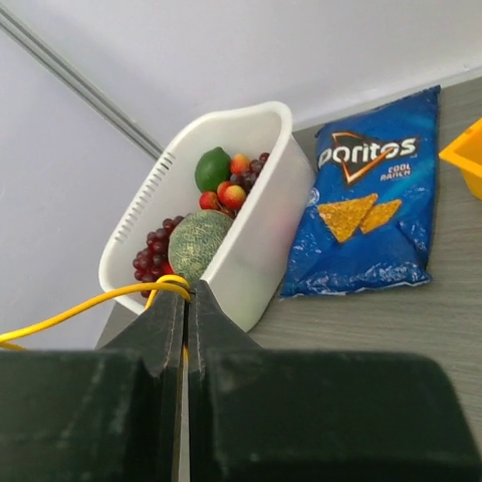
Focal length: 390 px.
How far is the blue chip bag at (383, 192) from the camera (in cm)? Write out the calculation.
True span ≈ 14.7 cm
Opposite edges: (313, 188), (434, 196)
Span in the image = √((434 − 313)² + (196 − 188)²) = 121 px
Depth = focal length × true span ÷ span in the image = 390 × 14.7 ÷ 121 = 47.4 cm
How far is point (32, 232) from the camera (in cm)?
80.3
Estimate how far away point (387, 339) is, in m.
0.421
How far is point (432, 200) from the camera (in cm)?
45.2
